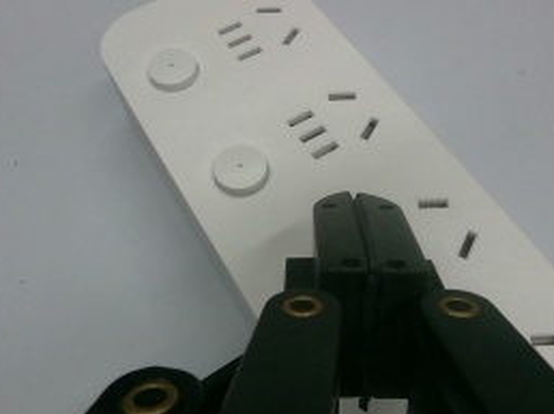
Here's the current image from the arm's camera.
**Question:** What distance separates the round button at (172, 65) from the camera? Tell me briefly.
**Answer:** Estimated at 0.14m.

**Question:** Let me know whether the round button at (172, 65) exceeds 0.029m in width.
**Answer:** No

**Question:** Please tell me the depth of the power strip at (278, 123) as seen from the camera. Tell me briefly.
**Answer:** That's 0.13m.

